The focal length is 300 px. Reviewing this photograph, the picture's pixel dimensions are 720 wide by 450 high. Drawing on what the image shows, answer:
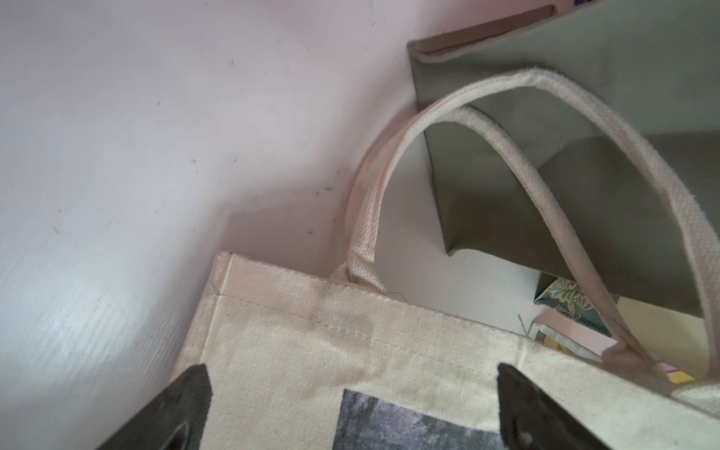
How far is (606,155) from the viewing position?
208 mm

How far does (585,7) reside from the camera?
167 mm

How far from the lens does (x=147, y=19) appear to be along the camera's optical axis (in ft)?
0.56

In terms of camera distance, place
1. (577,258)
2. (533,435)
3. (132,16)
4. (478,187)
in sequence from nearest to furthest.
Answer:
(533,435), (132,16), (577,258), (478,187)

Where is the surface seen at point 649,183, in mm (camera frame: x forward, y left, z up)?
(185, -172, 24)

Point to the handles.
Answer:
(382,159)

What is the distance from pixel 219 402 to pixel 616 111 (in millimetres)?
288

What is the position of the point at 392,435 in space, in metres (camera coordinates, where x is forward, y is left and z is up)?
(0.176, -0.018, -0.112)

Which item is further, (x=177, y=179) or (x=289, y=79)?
(x=289, y=79)

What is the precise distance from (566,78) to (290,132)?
0.19 metres

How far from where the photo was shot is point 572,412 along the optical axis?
0.565 ft

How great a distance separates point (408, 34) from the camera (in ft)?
0.88

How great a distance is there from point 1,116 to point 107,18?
0.07 metres

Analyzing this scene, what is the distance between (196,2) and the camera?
18.1cm

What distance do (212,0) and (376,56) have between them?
130mm

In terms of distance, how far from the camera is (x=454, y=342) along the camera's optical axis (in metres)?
0.17

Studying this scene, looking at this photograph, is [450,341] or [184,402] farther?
[450,341]

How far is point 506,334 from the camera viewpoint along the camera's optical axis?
171 millimetres
